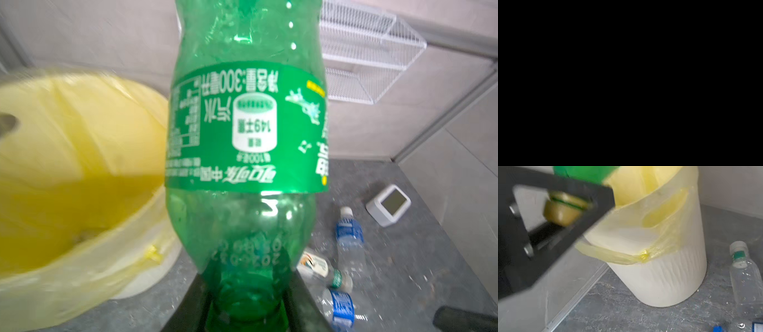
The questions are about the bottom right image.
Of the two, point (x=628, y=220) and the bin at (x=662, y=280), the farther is the bin at (x=662, y=280).
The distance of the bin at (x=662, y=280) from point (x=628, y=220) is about 0.170 m.
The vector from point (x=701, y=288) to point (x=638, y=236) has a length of 0.255 m.
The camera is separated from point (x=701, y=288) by 0.506 m.
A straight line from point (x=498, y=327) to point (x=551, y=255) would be 0.588 m long.
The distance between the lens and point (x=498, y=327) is 0.618 m.
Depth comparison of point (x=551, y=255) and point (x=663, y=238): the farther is point (x=663, y=238).
